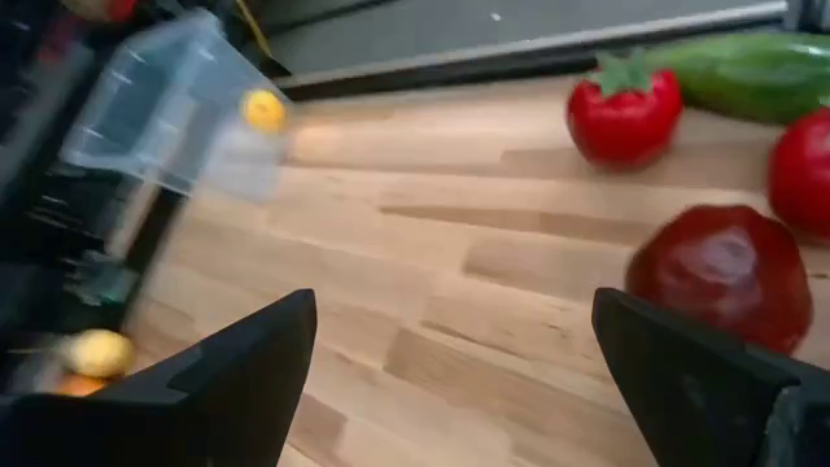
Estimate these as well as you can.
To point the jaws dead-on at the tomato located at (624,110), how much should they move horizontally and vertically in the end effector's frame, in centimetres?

In the gripper frame, pointing the fingers straight at the tomato located at (624,110) calls for a shift of 10.9 centimetres right and 3.7 centimetres up.

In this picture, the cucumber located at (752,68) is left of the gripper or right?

I'd say right.

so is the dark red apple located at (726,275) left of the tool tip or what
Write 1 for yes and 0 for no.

0

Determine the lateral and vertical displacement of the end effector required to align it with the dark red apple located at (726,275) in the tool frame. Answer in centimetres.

It's 12.1 centimetres right and 2.5 centimetres down in the gripper's frame.

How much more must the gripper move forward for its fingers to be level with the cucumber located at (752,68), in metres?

Approximately 0.162 metres.

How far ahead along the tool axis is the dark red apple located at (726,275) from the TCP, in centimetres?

I'd say 6.8 centimetres.

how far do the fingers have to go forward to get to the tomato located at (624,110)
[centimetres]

Approx. 16.4 centimetres.

